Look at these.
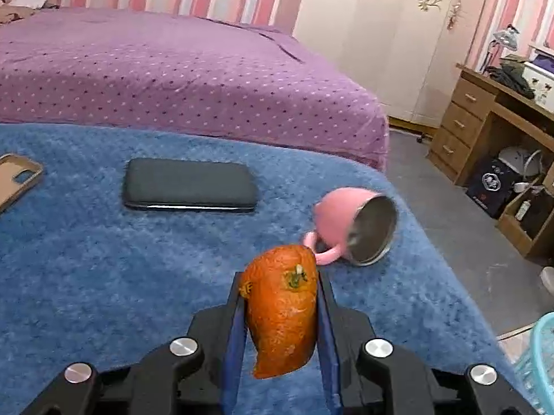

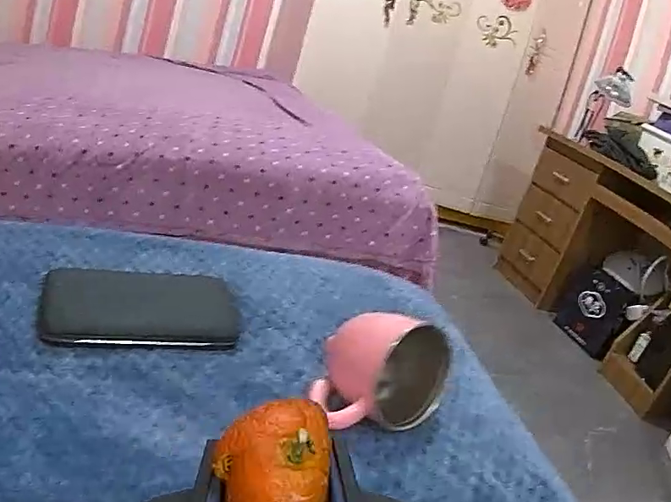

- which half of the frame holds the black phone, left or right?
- Left.
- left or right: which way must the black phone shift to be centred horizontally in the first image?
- Right.
